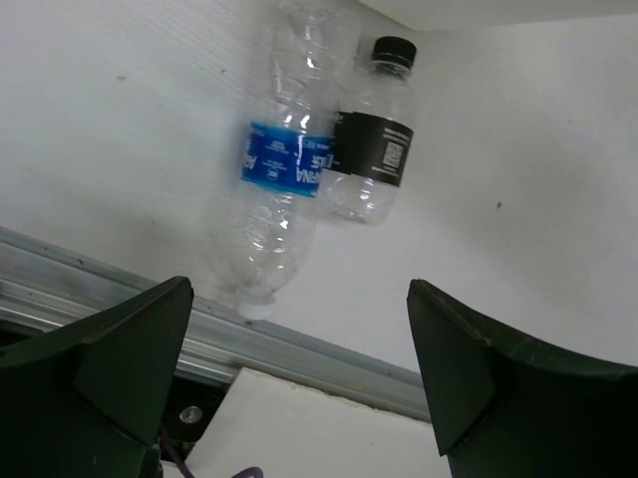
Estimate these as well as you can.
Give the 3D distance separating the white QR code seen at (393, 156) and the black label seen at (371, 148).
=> 2 centimeters
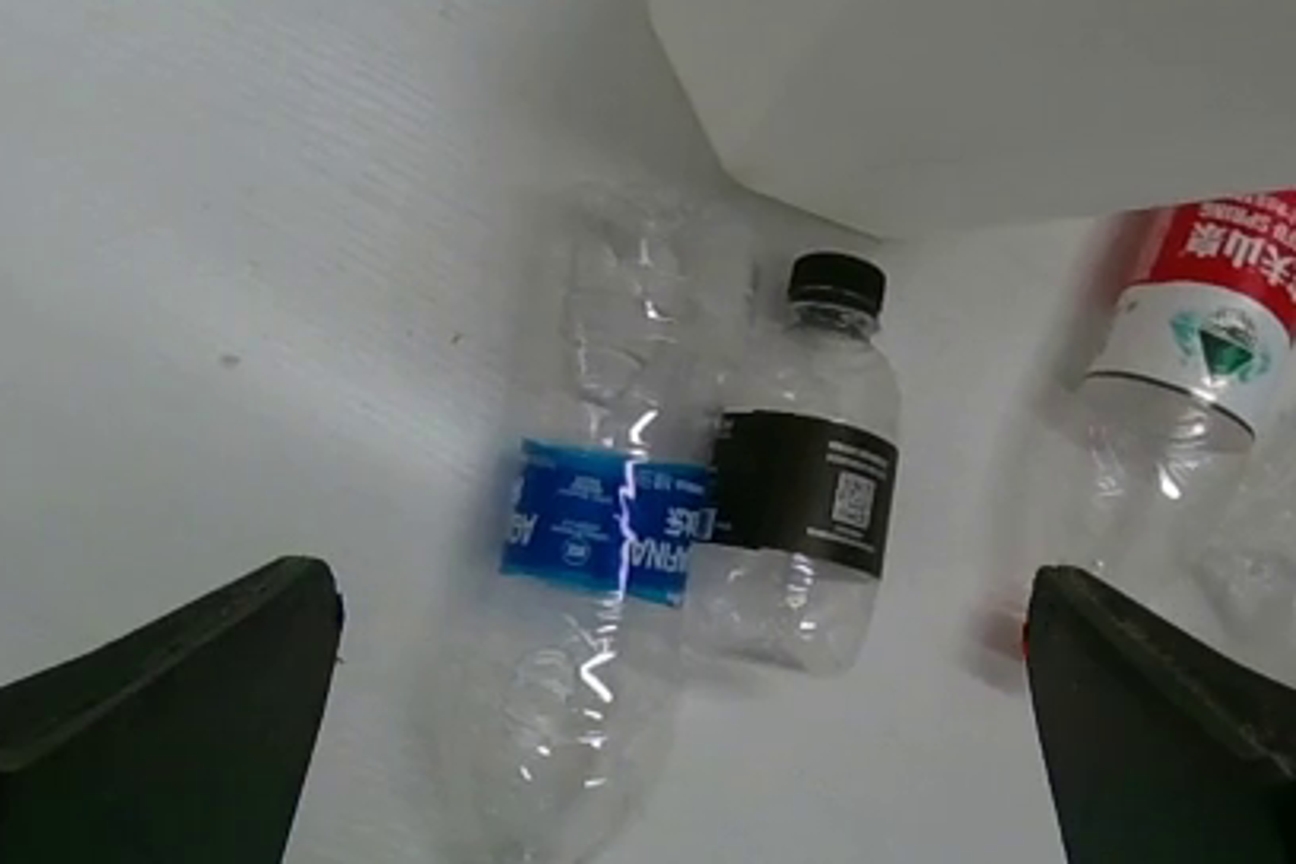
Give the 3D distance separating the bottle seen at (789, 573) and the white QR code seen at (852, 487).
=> 3 centimeters
